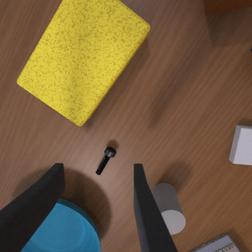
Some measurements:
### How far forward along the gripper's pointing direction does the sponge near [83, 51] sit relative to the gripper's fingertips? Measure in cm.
About 1.3 centimetres.

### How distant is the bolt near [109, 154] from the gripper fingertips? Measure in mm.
I'd put it at 36 millimetres.

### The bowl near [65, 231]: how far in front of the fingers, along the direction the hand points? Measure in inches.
Roughly 1.7 inches.

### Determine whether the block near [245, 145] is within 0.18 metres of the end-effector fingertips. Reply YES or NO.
YES

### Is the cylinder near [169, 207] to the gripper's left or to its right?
That's right.

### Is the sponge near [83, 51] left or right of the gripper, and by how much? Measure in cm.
Estimate: 1.1 centimetres to the left.

